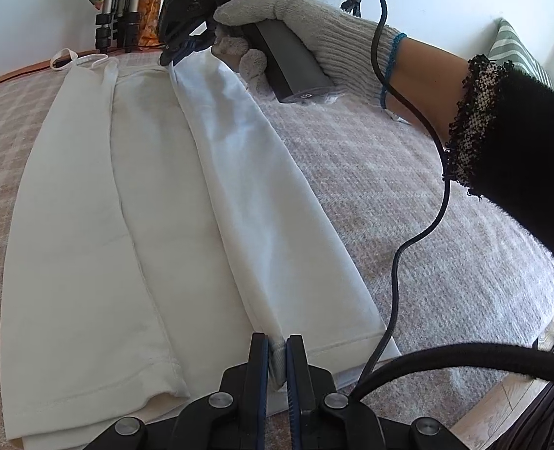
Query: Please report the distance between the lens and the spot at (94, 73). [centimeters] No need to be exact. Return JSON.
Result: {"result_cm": 28}
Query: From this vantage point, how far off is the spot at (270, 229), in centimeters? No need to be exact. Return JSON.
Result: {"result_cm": 18}
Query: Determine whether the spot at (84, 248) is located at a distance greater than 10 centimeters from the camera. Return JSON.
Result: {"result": true}
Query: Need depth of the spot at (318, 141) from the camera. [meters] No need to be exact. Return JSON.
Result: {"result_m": 0.29}
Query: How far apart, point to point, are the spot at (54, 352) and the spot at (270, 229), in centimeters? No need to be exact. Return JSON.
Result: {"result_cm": 14}
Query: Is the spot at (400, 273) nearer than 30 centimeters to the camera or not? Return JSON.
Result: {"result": true}
